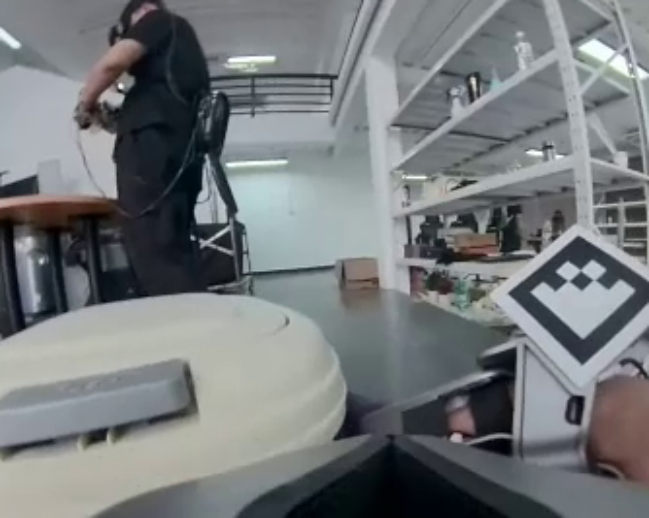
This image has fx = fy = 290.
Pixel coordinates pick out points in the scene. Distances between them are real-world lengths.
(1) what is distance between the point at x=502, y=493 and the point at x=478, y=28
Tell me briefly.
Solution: Around 1.80 m.
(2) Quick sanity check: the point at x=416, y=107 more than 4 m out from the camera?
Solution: No
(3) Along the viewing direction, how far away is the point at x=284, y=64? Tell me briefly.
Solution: Approximately 7.22 m.
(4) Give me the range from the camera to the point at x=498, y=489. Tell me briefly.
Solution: Somewhere near 0.06 m.
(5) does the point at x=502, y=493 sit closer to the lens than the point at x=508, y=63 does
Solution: Yes
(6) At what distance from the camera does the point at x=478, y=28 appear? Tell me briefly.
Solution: Roughly 1.15 m.
